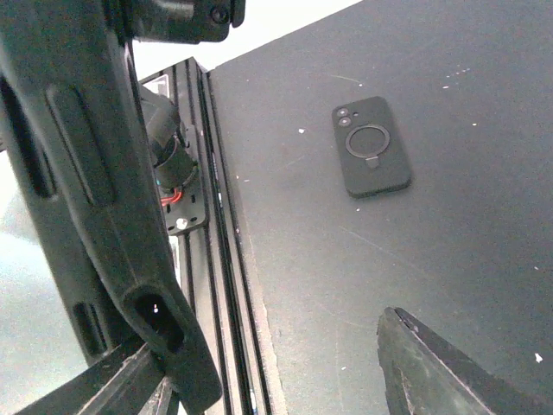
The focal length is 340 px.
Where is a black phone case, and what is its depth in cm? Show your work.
Position in the image: (373, 157)
Opposite edges: (339, 155), (400, 140)
Apparent span = sqrt((400 - 339)**2 + (155 - 140)**2) = 63 px
Actual span ~ 7.6 cm
Distance = focal length * actual span / apparent span = 340 * 7.6 / 63 = 41.0 cm
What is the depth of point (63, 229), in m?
0.07
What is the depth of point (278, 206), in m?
0.44
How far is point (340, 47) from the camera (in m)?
0.56
